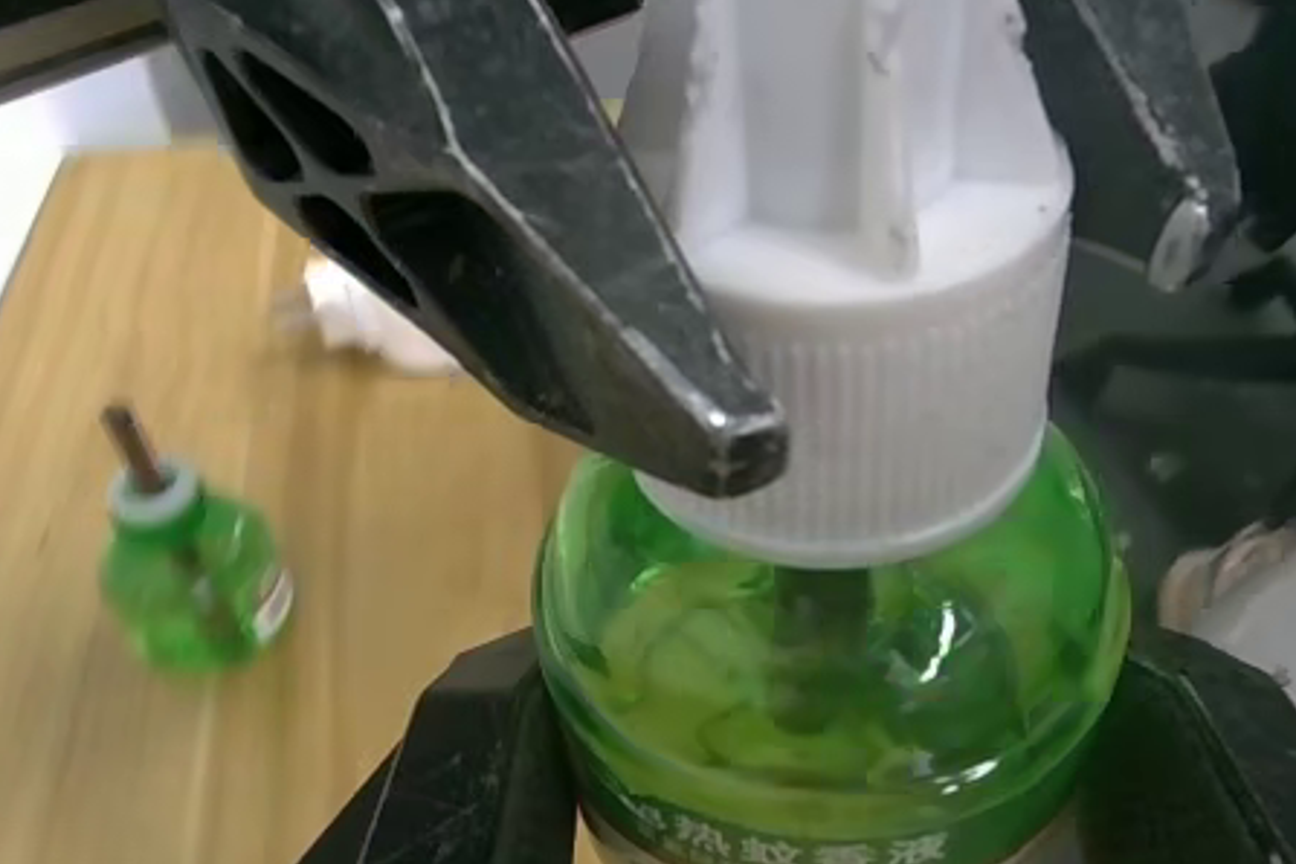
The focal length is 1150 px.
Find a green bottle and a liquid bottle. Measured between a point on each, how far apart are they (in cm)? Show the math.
Green bottle: at (195, 584), depth ~ 26.8 cm
Liquid bottle: at (833, 679), depth ~ 6.9 cm
Gap across the image ~ 13.0 cm
Depth gap = 26.8 - 6.9 = 19.9 cm
Total distance = sqrt(gap across the image**2 + depth gap**2) = sqrt(13.0**2 + 19.9**2) = 23.8 cm
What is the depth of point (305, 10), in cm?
5.9
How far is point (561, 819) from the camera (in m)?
0.081
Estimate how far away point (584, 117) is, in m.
0.060
